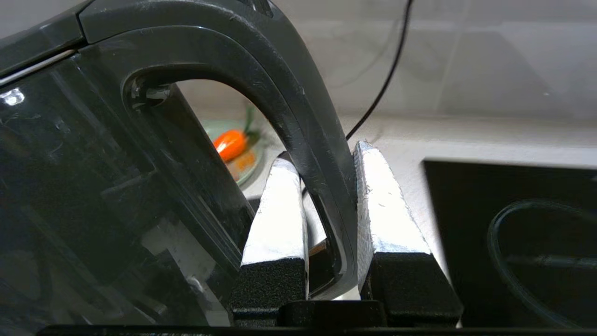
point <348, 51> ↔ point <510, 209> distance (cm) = 34.2
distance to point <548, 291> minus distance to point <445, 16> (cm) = -8.2
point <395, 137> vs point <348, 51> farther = point <395, 137>
